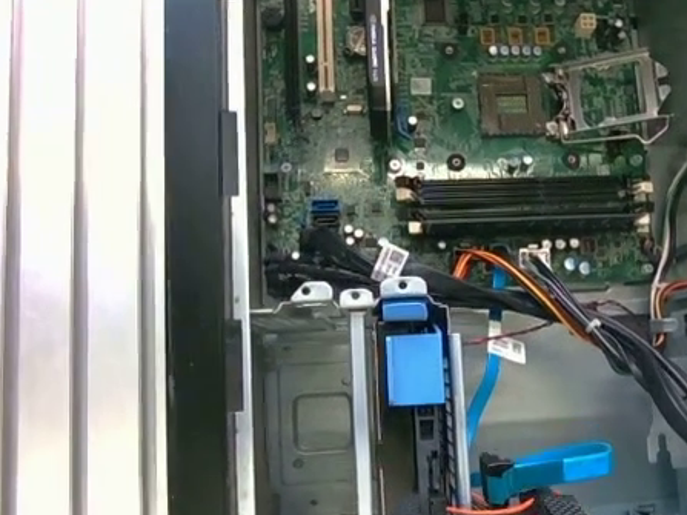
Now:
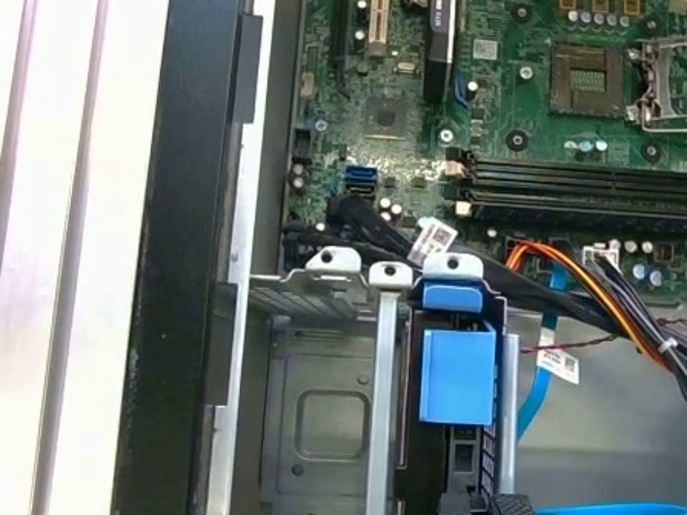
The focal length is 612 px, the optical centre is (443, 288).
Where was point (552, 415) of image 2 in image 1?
[506, 391]
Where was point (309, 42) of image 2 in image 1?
[268, 95]
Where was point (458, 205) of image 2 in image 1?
[410, 225]
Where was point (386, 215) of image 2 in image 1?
[350, 240]
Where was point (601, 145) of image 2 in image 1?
[528, 159]
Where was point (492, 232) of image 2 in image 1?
[442, 244]
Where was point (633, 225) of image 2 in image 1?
[560, 226]
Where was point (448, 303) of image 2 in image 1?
[401, 316]
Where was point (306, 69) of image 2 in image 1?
[268, 120]
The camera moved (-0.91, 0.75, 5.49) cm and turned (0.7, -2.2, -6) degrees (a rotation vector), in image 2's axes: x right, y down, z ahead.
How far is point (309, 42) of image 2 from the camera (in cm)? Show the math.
Match in image 1: (268, 95)
Lens distortion: small
Without the rotation = (268, 95) rotated by (-0.7, 2.2, 6) degrees = (314, 89)
Disparity in y = 89 - 42 = 47 px
Pixels from centre = 89 - 288 = -199 px
Depth = (focal length · move down - pixels from centre · move ahead) / disparity = (612 · 0.75 - (-199) · 5.49) / 47 = (459 - (-1092.51)) / 47 = 1551.51 / 47 = 33.0 cm
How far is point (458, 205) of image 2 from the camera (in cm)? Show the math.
Match in image 1: (410, 225)
Lens distortion: small
Without the rotation = (410, 225) rotated by (-0.7, 2.2, 6) degrees = (440, 231)
Disparity in y = 231 - 205 = 26 px
Pixels from centre = 231 - 288 = -57 px
Depth = (focal length · move down - pixels from centre · move ahead) / disparity = (612 · 0.75 - (-57) · 5.49) / 26 = (459 - (-312.93)) / 26 = 771.93 / 26 = 29.7 cm
